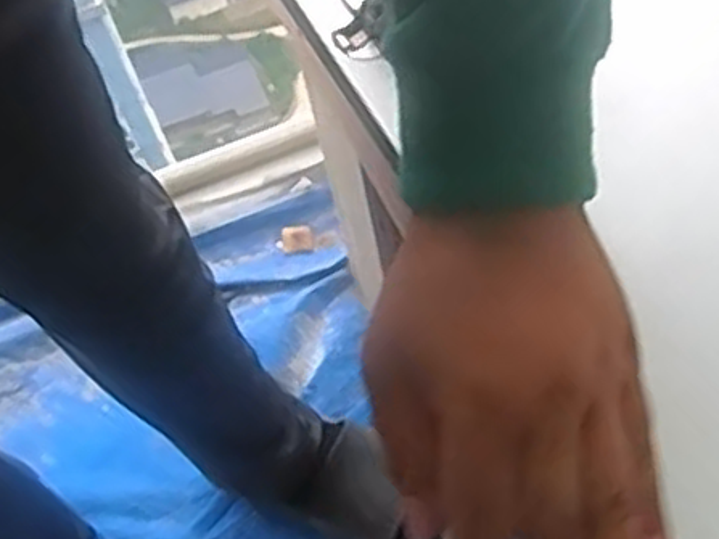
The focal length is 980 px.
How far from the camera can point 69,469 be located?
1060 millimetres

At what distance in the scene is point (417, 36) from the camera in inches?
12.87

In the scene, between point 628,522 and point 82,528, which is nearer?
point 628,522

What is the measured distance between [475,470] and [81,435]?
857mm

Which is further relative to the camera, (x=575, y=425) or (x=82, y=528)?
(x=82, y=528)

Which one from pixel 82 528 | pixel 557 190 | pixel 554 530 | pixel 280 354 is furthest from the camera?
pixel 280 354

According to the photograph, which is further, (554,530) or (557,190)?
(557,190)

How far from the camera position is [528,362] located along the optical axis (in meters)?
0.30

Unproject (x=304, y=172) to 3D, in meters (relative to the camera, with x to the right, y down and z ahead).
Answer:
(-0.063, -0.116, 1.199)

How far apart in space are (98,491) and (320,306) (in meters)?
0.31

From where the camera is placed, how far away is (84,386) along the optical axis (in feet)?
3.64

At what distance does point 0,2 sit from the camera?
538 millimetres

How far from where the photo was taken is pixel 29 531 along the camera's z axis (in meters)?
0.85

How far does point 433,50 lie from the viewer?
325 millimetres

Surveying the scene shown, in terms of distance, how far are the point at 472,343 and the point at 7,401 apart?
0.93 metres

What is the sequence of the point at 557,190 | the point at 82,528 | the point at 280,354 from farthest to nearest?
the point at 280,354, the point at 82,528, the point at 557,190

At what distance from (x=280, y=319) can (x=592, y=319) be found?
0.83 meters

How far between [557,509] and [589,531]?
0.01 meters

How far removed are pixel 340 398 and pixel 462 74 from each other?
0.77m

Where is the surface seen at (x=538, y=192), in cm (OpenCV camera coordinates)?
(6.1, -2.6, 32.8)

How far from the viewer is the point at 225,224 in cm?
118.9

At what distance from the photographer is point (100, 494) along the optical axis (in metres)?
1.04

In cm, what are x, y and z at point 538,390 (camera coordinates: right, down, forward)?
(5.6, 3.8, 30.0)
